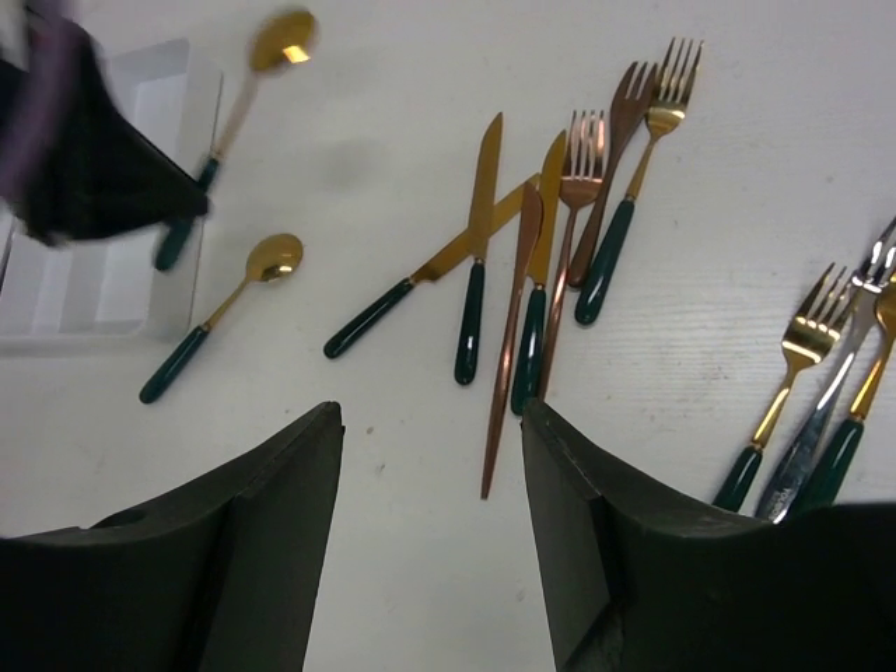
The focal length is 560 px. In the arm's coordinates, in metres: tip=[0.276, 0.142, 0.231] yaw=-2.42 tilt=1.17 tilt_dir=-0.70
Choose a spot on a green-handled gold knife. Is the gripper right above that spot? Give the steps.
Green-handled gold knife: at (490, 150)
Where the gripper would land: (557, 456)
Offset right in the picture ~ -0.031 m
Offset up in the picture ~ 0.216 m
Picture right, in the arm's axes = (cos(yaw), sin(yaw)) = (cos(-2.42), sin(-2.42)) = (-0.751, -0.661)
Picture up, in the arm's axes = (-sin(yaw), cos(yaw)) = (0.661, -0.751)
Move = offset right * picture right + offset up * picture up = -0.031 * (-0.751, -0.661) + 0.216 * (0.661, -0.751) = (0.166, -0.142) m
Goal = tip + move = (0.276, 0.142) + (0.166, -0.142) = (0.442, 0.000) m
Length of the move = sqrt(0.166**2 + (-0.142)**2) = 0.218 m
Lined up (within 0.02 m)? 0.218 >= 0.02, so no
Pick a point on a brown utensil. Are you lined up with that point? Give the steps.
Brown utensil: at (633, 97)
Where the gripper would land: (557, 456)
Offset right in the picture ~ 0.068 m
Offset up in the picture ~ 0.232 m
Picture right, in the arm's axes = (cos(yaw), sin(yaw)) = (cos(-2.42), sin(-2.42)) = (-0.751, -0.661)
Picture up, in the arm's axes = (-sin(yaw), cos(yaw)) = (0.661, -0.751)
Move = offset right * picture right + offset up * picture up = 0.068 * (-0.751, -0.661) + 0.232 * (0.661, -0.751) = (0.102, -0.219) m
Goal = tip + move = (0.276, 0.142) + (0.102, -0.219) = (0.378, -0.077) m
Length of the move = sqrt(0.102**2 + (-0.219)**2) = 0.242 m
Lined up (within 0.02 m)? 0.242 >= 0.02, so no
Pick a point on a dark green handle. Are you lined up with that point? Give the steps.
Dark green handle: at (154, 388)
Where the gripper would land: (557, 456)
Offset right in the picture ~ -0.316 m
Offset up in the picture ~ 0.063 m
Picture right, in the arm's axes = (cos(yaw), sin(yaw)) = (cos(-2.42), sin(-2.42)) = (-0.751, -0.661)
Picture up, in the arm's axes = (-sin(yaw), cos(yaw)) = (0.661, -0.751)
Move = offset right * picture right + offset up * picture up = -0.316 * (-0.751, -0.661) + 0.063 * (0.661, -0.751) = (0.279, 0.162) m
Goal = tip + move = (0.276, 0.142) + (0.279, 0.162) = (0.555, 0.304) m
Length of the move = sqrt(0.279**2 + 0.162**2) = 0.323 m
Lined up (within 0.02 m)? 0.323 >= 0.02, so no
